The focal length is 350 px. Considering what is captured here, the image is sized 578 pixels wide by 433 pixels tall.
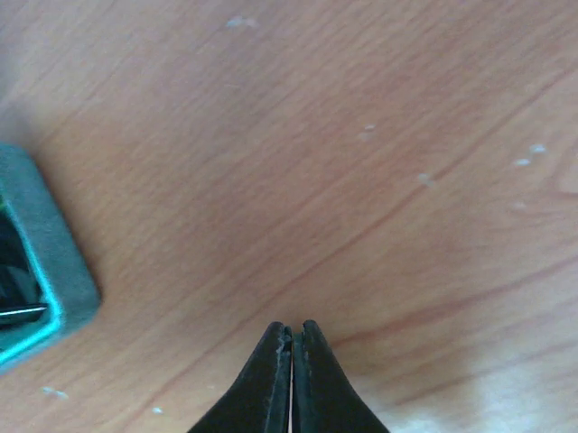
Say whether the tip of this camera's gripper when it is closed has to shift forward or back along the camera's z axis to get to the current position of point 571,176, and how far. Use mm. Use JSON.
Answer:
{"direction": "back", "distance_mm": 17}

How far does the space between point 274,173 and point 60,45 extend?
8.3 centimetres

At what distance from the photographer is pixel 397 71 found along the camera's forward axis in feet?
0.284

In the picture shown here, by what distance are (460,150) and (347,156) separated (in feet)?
0.088

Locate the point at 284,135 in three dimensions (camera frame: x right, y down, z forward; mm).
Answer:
(-1, -21, 95)

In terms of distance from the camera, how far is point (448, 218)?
3.37 inches

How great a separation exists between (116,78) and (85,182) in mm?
34

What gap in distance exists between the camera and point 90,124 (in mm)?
111

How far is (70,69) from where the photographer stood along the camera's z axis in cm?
11.1

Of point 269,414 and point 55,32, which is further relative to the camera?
point 55,32

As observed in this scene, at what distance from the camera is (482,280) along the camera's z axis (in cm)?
8.4

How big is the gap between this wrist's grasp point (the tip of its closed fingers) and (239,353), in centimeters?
1.8

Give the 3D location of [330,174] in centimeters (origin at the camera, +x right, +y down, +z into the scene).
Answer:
(1.1, -1.0, 9.2)

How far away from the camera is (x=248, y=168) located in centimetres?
9.8

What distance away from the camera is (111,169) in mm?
109

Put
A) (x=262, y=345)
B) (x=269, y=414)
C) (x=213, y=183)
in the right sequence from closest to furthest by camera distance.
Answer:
(x=269, y=414)
(x=262, y=345)
(x=213, y=183)

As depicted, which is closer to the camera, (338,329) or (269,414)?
(269,414)

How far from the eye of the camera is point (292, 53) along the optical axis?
0.306ft

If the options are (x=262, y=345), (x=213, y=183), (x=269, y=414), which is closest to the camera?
(x=269, y=414)

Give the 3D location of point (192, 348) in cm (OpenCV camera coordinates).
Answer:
(-2.9, 4.0, 10.5)

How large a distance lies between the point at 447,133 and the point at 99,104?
101 millimetres

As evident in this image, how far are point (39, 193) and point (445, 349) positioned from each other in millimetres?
127

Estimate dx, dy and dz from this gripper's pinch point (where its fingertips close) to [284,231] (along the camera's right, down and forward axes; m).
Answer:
(-0.003, -0.028, 0.001)

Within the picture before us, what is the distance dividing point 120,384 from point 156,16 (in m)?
0.115

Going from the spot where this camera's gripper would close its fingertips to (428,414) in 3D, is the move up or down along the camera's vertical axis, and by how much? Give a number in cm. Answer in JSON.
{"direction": "down", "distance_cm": 1.8}

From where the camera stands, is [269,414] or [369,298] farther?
[369,298]

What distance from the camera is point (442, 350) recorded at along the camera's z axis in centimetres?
8.8
